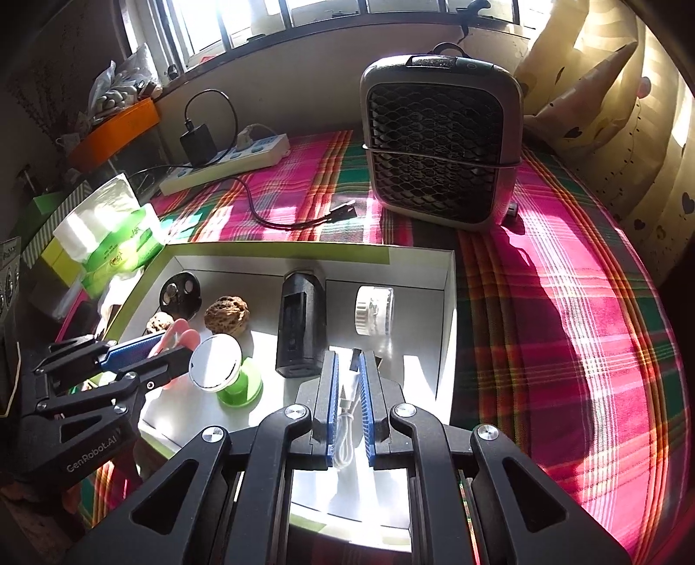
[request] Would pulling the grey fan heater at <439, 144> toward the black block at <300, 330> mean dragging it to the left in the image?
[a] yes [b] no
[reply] a
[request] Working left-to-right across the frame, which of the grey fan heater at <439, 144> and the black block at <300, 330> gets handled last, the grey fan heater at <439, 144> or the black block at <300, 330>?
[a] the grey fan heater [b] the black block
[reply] a
